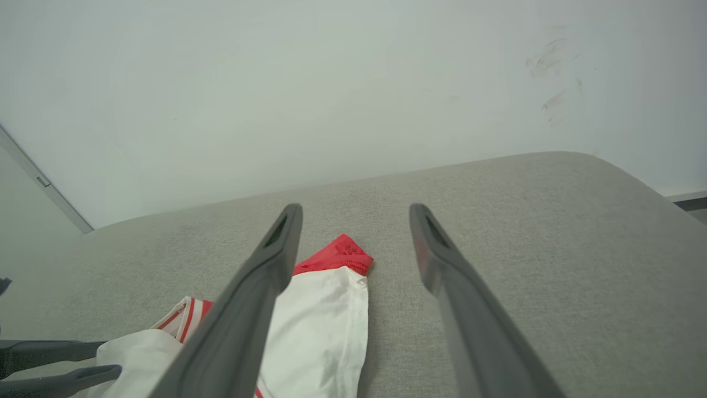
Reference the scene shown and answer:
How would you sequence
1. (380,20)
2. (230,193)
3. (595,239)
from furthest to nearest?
(230,193), (380,20), (595,239)

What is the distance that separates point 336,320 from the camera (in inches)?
8.56

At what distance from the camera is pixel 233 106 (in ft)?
2.05

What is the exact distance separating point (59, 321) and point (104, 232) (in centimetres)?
28.5

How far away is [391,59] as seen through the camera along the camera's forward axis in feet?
1.79

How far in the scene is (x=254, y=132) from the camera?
0.65 m

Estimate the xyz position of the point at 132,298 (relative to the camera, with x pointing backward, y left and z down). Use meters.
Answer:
(-0.347, 0.292, 0.137)

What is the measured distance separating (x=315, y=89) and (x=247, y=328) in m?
0.59

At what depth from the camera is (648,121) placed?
0.55 metres

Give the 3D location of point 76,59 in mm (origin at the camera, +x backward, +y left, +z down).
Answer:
(-596, 650, -319)

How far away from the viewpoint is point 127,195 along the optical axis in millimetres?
794

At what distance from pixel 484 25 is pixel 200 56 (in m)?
0.58

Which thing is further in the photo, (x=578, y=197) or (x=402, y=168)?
(x=402, y=168)

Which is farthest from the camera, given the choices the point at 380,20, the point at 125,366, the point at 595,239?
the point at 380,20

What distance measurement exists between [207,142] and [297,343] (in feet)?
2.05

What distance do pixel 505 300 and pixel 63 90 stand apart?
40.04 inches

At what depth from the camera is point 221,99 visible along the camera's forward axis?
2.025 feet

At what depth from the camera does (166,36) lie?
0.56 m

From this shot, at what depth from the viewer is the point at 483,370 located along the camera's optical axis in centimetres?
5.7

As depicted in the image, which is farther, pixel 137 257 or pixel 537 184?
pixel 137 257

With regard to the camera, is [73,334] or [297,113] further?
[297,113]

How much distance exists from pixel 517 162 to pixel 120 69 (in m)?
0.86

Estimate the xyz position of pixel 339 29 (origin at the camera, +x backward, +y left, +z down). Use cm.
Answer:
(-52.6, 2.4, -32.7)
